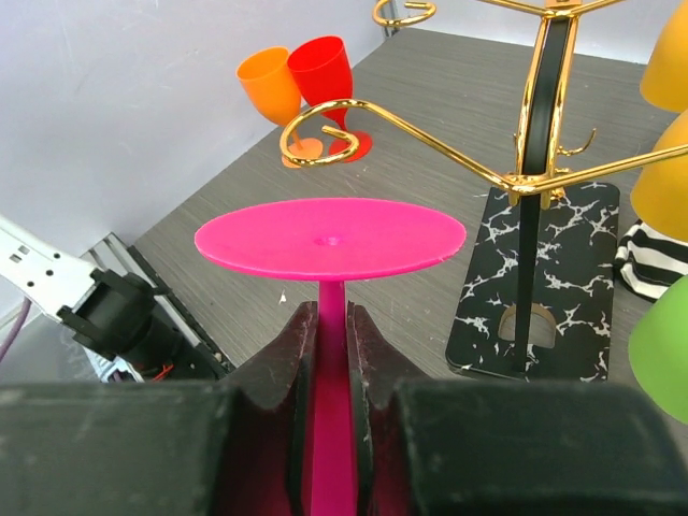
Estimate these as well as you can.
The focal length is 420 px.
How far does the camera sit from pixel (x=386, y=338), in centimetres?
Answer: 46.9
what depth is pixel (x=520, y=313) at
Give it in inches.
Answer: 12.3
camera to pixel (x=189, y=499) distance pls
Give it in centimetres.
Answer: 3.3
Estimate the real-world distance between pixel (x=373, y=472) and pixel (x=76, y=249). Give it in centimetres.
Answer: 80.4
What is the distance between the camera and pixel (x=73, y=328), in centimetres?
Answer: 40.5
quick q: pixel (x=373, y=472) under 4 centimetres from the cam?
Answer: No
